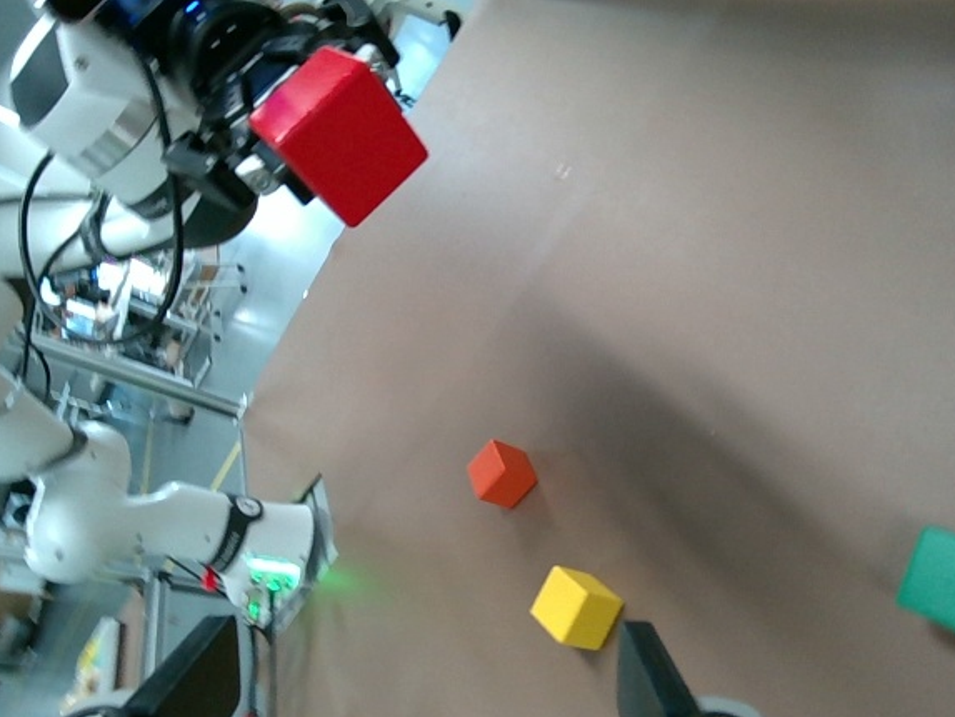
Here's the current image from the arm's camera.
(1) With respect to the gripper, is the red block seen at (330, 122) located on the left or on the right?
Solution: For alignment with the red block seen at (330, 122), the direction of travel is left.
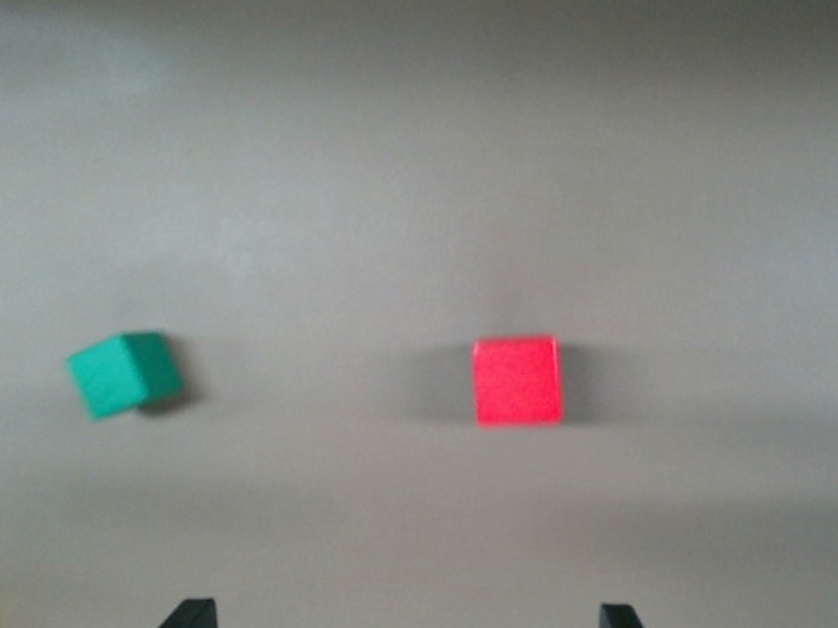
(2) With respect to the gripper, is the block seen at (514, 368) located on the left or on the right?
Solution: For alignment with the block seen at (514, 368), the direction of travel is right.
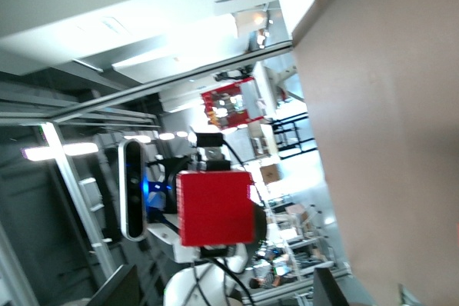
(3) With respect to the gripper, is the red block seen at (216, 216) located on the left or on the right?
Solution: For alignment with the red block seen at (216, 216), the direction of travel is left.
